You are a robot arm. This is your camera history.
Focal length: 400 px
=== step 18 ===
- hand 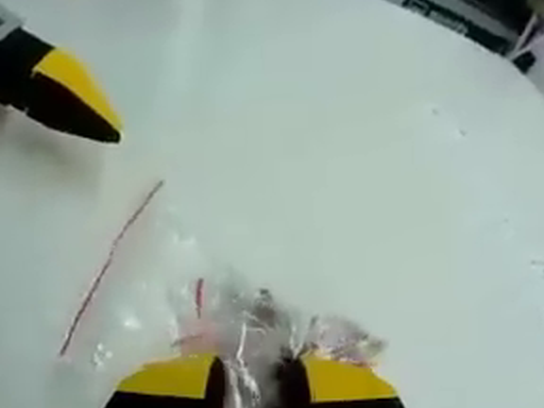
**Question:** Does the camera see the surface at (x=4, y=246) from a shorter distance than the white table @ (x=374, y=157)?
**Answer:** yes

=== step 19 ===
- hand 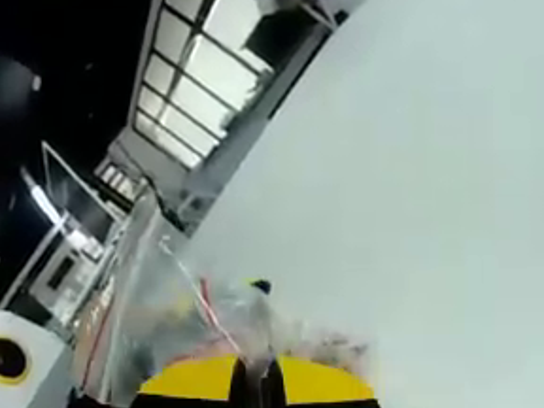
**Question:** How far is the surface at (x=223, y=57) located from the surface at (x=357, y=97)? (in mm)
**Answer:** 4103 mm

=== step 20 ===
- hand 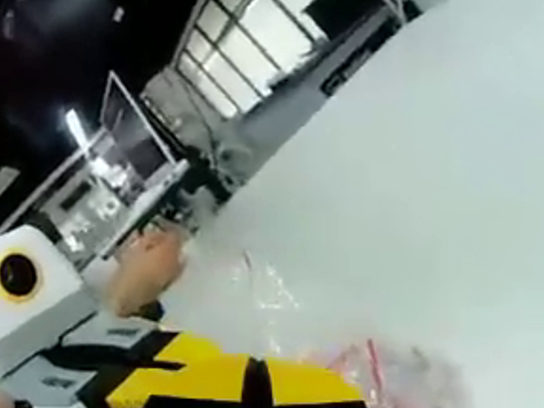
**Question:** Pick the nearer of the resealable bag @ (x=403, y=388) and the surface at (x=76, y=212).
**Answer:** the resealable bag @ (x=403, y=388)

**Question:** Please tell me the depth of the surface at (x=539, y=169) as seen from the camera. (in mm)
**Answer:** 222 mm

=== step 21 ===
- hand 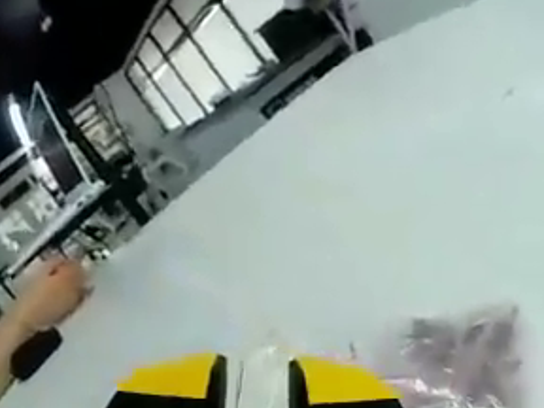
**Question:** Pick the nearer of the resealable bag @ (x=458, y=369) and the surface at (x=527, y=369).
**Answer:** the surface at (x=527, y=369)

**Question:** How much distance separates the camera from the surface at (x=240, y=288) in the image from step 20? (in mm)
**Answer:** 445 mm

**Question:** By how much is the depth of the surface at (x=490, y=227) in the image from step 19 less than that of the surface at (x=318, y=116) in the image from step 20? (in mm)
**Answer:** 887 mm

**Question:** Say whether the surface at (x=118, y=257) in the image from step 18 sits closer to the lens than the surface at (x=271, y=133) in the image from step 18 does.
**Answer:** yes

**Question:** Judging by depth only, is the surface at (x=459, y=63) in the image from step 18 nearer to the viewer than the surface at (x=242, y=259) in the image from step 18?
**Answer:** no

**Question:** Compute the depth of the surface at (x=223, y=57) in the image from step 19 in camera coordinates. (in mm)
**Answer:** 4193 mm

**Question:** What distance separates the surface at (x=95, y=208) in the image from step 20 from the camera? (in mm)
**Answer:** 5084 mm

